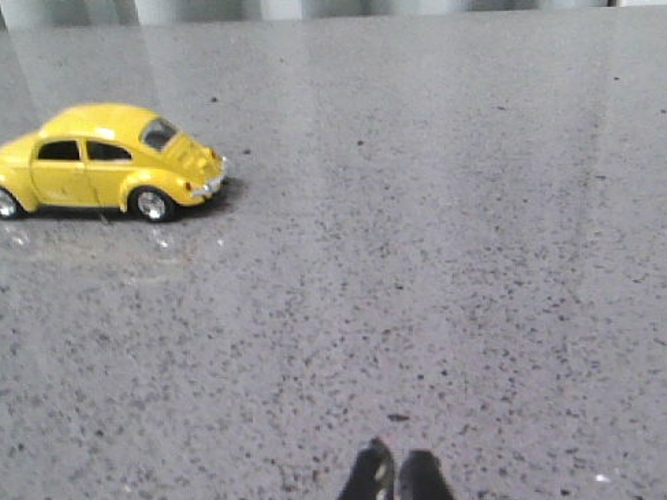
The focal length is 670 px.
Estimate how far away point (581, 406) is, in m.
0.192
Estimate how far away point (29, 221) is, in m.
0.303
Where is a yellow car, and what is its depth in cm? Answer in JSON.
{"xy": [100, 156], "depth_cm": 28.6}
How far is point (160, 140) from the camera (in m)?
0.291
